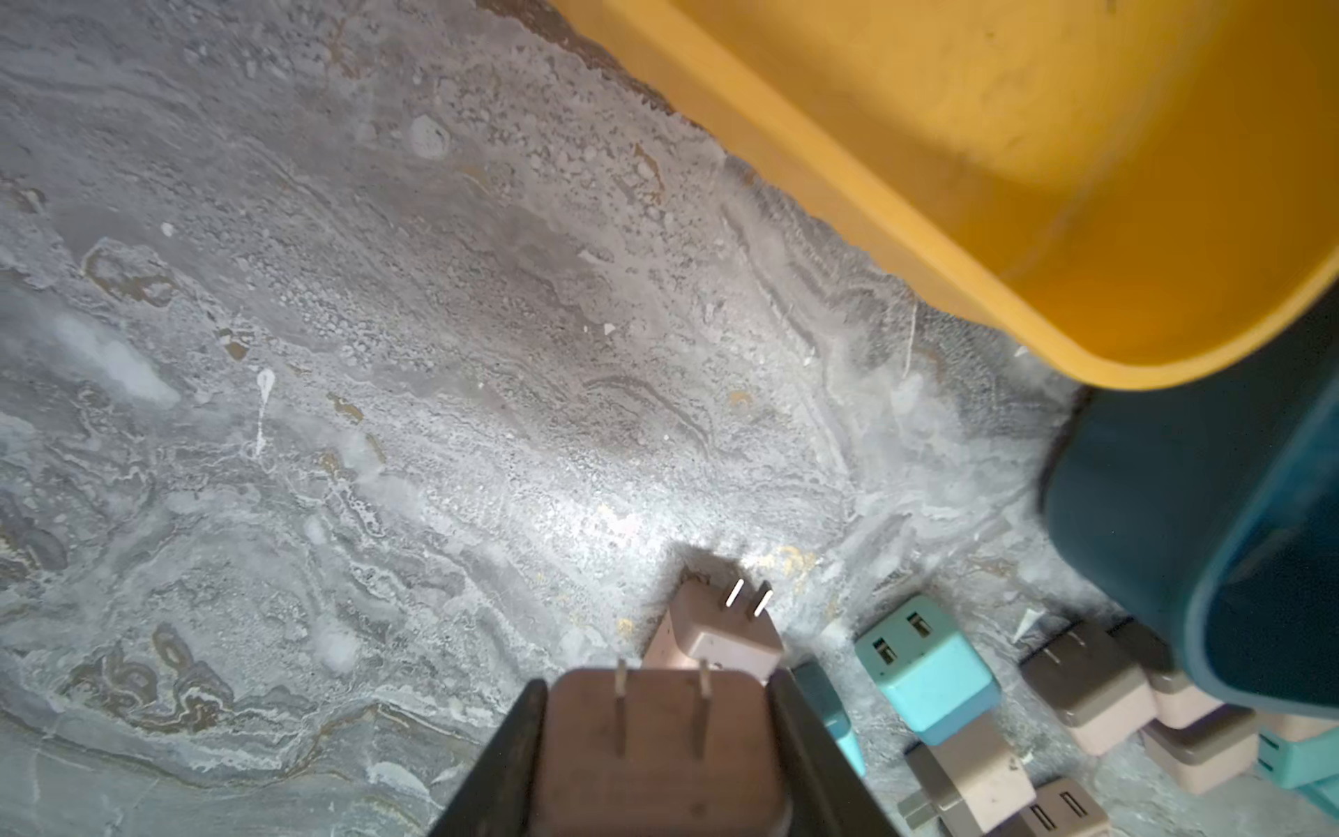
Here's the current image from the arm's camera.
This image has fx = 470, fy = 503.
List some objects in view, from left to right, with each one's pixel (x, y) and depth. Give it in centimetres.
1. turquoise power adapter: [817, 689]; 20.5 cm
2. turquoise power adapter: [917, 655]; 18.9 cm

